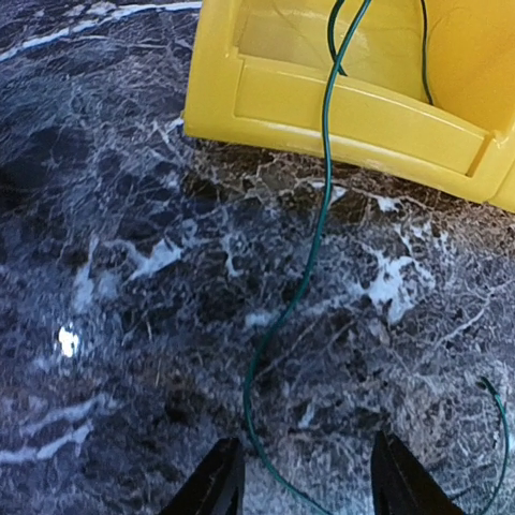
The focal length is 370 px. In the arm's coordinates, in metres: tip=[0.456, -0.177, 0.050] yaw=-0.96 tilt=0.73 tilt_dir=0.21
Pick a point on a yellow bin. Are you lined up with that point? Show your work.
Yellow bin: pixel (500, 67)
Going straight down, the gripper lands at: (278, 430)
Error right in the picture ≈ 0.075 m
Error up in the picture ≈ 0.132 m
Picture right, in the arm's axes = (cos(yaw), sin(yaw)) = (cos(-0.96), sin(-0.96)) = (0.574, -0.819)
Picture up, in the arm's axes = (-sin(yaw), cos(yaw)) = (0.819, 0.574)
Move = error right * picture right + error up * picture up = 0.075 * (0.574, -0.819) + 0.132 * (0.819, 0.574) = (0.151, 0.014) m
New position = tip + move = (0.456, -0.177) + (0.151, 0.014) = (0.607, -0.163) m
Distance to move = sqrt(0.151^2 + 0.014^2) = 0.152 m
Lined up (within 0.02 m)? 0.152 >= 0.02, so no
